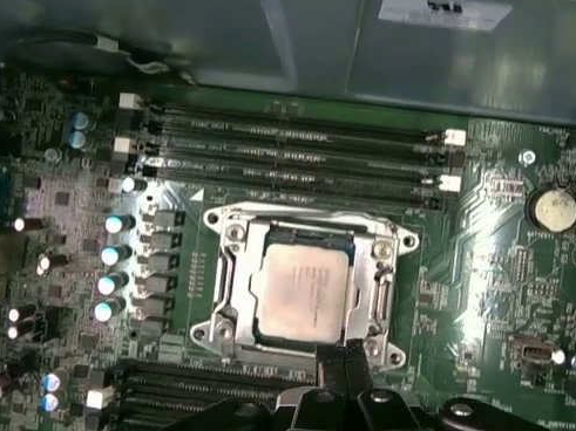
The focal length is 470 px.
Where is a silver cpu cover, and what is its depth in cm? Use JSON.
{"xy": [305, 278], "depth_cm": 21.4}
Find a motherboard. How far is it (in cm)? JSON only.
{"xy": [211, 233], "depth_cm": 22.3}
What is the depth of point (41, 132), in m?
0.226
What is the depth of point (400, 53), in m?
0.149
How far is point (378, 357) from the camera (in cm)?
21.6
